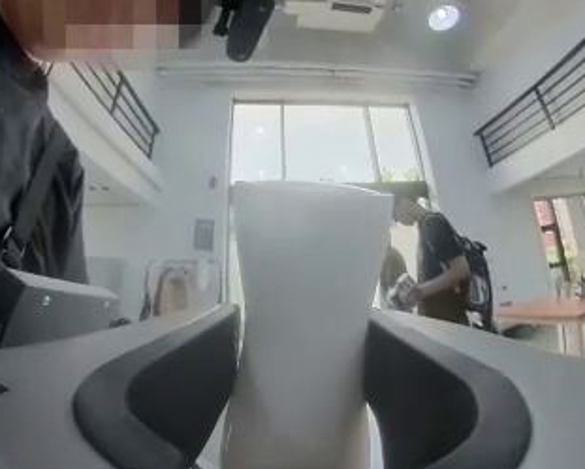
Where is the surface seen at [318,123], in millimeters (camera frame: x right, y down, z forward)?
(619, -2584, 6270)

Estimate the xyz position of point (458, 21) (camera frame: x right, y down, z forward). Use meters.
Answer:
(4.251, -5.134, 5.155)

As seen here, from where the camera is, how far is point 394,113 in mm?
6520

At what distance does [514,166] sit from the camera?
5122 millimetres

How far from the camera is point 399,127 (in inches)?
254.51

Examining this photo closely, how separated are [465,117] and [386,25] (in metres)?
3.198

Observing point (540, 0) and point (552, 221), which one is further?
point (552, 221)

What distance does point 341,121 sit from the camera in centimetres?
633.5

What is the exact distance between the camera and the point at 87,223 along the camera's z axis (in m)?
5.045

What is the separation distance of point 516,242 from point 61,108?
8601mm

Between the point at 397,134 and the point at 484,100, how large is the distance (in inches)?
97.28

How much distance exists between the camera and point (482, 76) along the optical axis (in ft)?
18.256

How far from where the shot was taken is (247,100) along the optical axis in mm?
6091

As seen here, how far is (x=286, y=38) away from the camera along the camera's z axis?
18.741 feet

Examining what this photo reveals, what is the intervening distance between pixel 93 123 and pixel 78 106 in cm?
36.4

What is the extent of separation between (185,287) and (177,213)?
141.9 centimetres

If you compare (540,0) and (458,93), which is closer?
(540,0)

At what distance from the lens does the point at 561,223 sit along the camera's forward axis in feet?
19.885

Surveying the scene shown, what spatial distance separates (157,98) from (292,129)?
3185mm

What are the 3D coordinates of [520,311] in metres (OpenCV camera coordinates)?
(2.410, 0.957, 2.625)

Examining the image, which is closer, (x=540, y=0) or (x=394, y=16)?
(x=540, y=0)
